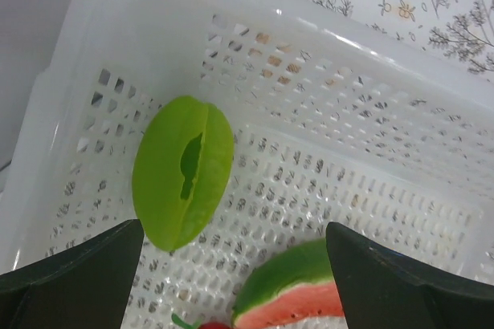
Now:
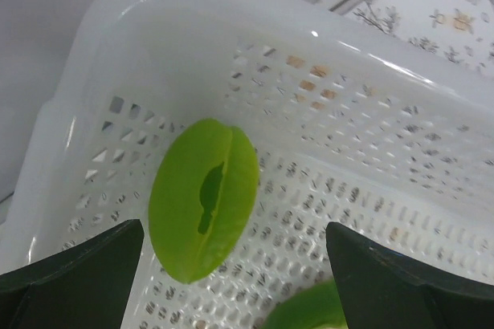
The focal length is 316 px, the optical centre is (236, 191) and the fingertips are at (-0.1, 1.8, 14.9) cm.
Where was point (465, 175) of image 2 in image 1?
[414, 143]
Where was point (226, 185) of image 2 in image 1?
[204, 158]
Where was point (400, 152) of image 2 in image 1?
[357, 123]
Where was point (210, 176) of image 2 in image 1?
[188, 150]
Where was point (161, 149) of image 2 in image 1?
[142, 124]
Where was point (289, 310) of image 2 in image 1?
[265, 273]
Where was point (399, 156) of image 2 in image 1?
[356, 127]
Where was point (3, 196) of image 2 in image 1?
out of view
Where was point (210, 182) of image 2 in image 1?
[189, 154]
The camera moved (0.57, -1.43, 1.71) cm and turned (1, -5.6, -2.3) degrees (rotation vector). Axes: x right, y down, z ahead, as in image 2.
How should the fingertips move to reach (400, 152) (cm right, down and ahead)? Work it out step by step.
In image 1: (357, 123)
Lens distortion: small
Corrected for the turn = (357, 123) rotated by (-1, 5.6, 2.3) degrees = (396, 132)
Shift in y = 132 - 152 = -20 px
Pixels from centre = 132 - 191 = -59 px
Depth = (focal length · move down - pixels from centre · move ahead) / shift = (316 · (-1.43) - (-59) · 1.71) / (-20) = (-451.88 - (-100.89)) / (-20) = -350.99 / (-20) = 17.5 cm
Right of the camera = (x - centre x) · depth / focal length = (400 - 236) · 17.5 / 316 = 9.1 cm
Down from the camera = (y - centre y) · depth / focal length = (152 - 191) · 17.5 / 316 = -2.2 cm
From the fingertips = (right, down, depth) - fingertips = (9.1, -2.2, 17.5) - (-0.1, 1.8, 14.9) = (9.2, -4.0, 2.6) cm
Would closing now pinch that exact spot? no
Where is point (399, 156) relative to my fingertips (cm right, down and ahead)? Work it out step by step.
In image 1: (356, 127)
Lens distortion: small
Corrected for the turn = (356, 127) rotated by (-1, 5.6, 2.3) degrees = (395, 136)
Shift in y = 136 - 156 = -20 px
Pixels from centre = 136 - 191 = -55 px
Depth = (focal length · move down - pixels from centre · move ahead) / shift = (316 · (-1.43) - (-55) · 1.71) / (-20) = (-451.88 - (-94.05)) / (-20) = -357.83 / (-20) = 17.9 cm
Right of the camera = (x - centre x) · depth / focal length = (399 - 236) · 17.9 / 316 = 9.2 cm
Down from the camera = (y - centre y) · depth / focal length = (156 - 191) · 17.9 / 316 = -2.0 cm
From the fingertips = (right, down, depth) - fingertips = (9.2, -2.0, 17.9) - (-0.1, 1.8, 14.9) = (9.3, -3.8, 3.0) cm
Would closing now pinch that exact spot? no
